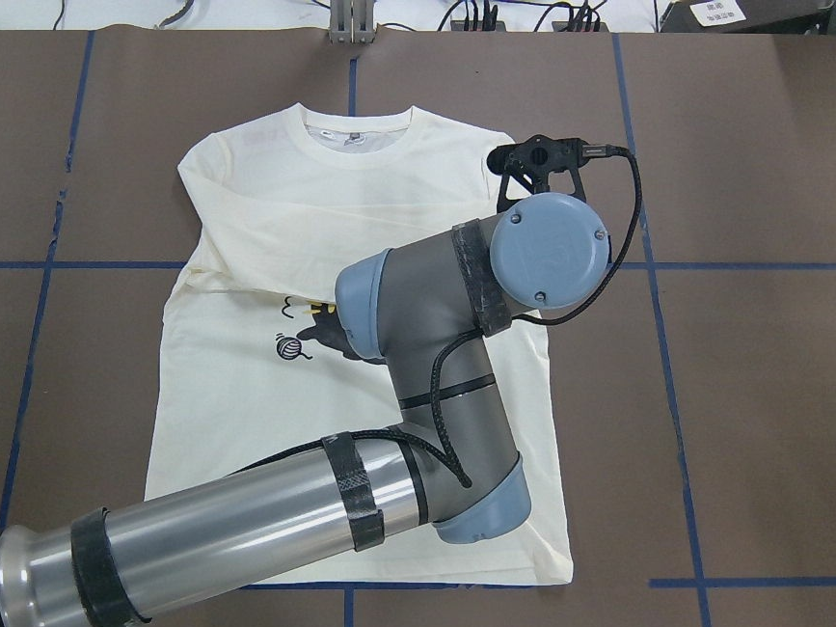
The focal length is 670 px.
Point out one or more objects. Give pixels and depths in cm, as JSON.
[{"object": "aluminium frame post", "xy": [351, 21], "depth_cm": 98.9}]
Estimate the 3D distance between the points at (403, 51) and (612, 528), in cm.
74.1
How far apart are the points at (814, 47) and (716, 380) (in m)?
0.590
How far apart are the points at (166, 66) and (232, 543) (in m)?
0.833
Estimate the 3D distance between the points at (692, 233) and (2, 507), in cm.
94.8
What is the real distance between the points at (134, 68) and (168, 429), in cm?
56.1
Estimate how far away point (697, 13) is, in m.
1.108
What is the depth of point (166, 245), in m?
0.903
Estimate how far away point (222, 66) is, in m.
1.021
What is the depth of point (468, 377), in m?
0.475
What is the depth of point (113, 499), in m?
0.789
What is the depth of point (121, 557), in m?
0.425
